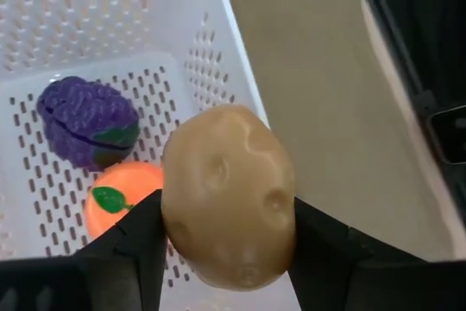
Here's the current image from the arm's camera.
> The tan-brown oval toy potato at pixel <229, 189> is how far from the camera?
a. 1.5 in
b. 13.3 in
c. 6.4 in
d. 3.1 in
d
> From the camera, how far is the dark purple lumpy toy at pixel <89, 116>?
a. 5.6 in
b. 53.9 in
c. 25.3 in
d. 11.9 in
a
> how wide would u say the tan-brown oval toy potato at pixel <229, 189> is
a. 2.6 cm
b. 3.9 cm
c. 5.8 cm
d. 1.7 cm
b
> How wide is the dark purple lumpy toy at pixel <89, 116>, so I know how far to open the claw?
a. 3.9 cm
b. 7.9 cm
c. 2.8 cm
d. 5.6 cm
d
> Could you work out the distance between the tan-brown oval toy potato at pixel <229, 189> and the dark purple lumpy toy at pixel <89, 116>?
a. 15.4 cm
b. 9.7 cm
b
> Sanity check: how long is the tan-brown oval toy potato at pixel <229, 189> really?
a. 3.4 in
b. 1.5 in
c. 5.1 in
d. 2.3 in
d
